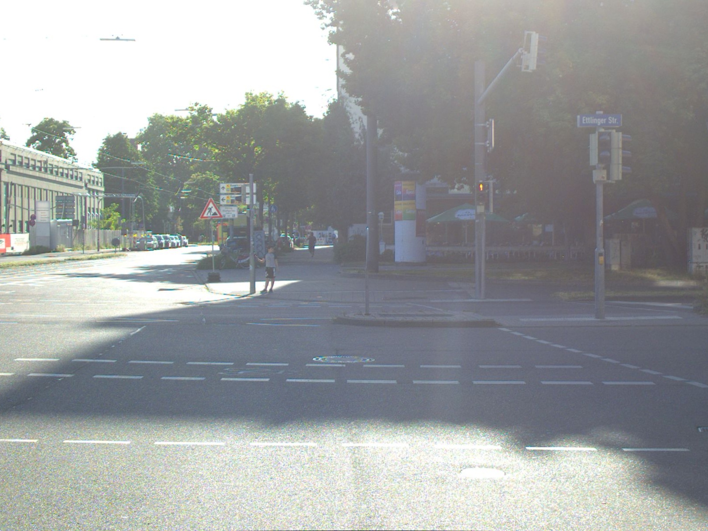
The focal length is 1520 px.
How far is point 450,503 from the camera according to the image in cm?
912

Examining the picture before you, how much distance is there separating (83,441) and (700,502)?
4699 mm

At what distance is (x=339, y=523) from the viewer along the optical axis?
8.35 metres

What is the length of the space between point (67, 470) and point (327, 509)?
2194 millimetres

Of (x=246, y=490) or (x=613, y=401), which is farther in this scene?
(x=613, y=401)

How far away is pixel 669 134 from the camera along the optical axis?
145 feet

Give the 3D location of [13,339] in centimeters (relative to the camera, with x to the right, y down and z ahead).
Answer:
(-485, 104, 2159)

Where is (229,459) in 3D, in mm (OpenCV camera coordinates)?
(-879, 1357, 10710)

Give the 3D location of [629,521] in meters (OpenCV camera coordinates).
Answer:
(1.54, 1.42, 8.46)

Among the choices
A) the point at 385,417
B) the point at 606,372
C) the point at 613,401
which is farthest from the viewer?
the point at 606,372

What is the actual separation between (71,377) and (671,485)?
816 cm

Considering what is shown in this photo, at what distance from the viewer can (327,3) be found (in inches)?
2055

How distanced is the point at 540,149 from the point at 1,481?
36.1 metres

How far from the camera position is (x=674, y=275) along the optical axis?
46816mm

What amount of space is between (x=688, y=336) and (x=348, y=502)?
571 inches

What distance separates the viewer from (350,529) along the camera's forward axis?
8203 millimetres

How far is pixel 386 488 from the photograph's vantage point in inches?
380

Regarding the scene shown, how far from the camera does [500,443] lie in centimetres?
1178

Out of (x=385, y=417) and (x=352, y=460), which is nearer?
(x=352, y=460)

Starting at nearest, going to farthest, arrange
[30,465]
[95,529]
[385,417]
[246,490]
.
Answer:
1. [95,529]
2. [246,490]
3. [30,465]
4. [385,417]

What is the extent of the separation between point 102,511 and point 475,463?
3170 millimetres

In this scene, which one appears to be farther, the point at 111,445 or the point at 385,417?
the point at 385,417

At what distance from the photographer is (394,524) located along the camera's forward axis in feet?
27.7
